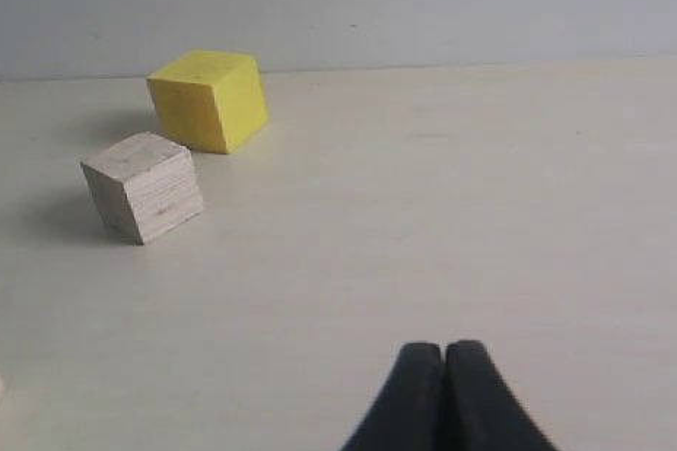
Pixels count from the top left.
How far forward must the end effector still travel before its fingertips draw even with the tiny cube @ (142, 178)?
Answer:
33.3 centimetres
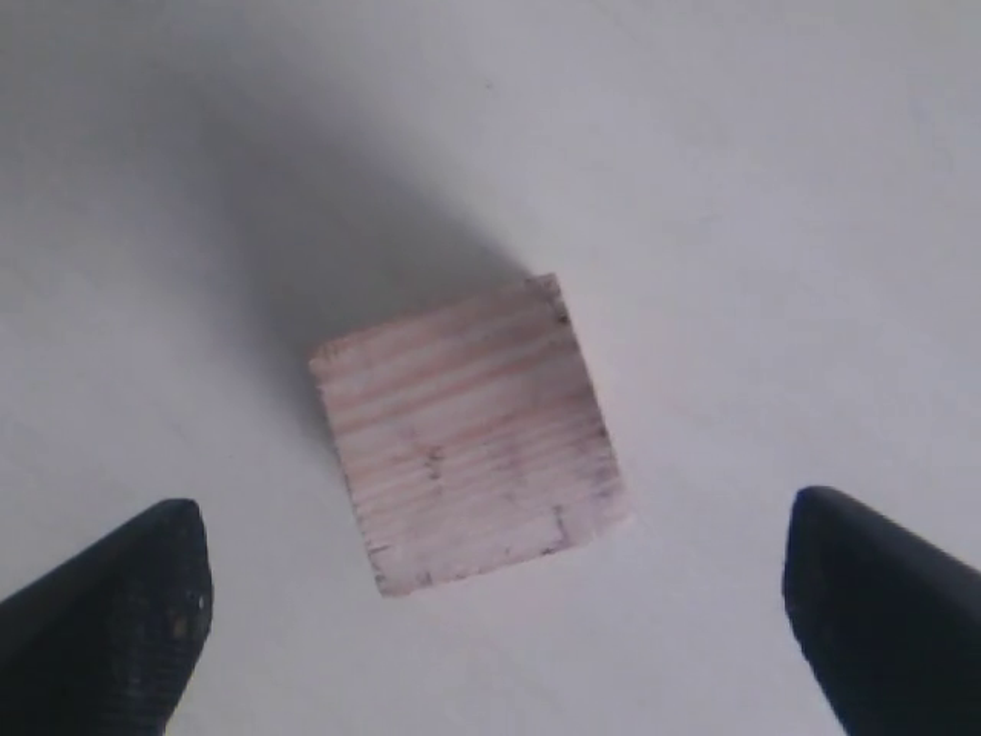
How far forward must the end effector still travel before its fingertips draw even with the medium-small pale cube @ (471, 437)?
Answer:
2.4 centimetres
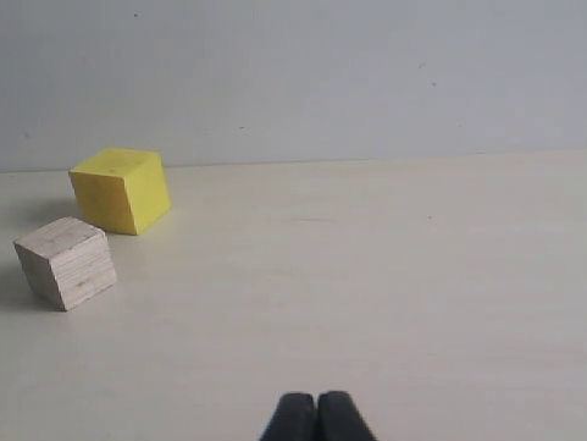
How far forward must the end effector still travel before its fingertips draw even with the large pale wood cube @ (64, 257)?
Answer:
33.1 centimetres
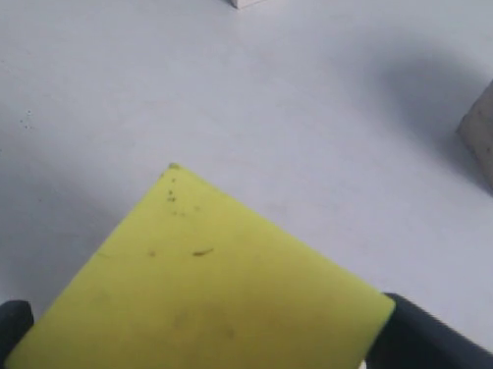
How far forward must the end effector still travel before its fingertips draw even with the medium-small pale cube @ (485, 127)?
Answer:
14.7 centimetres
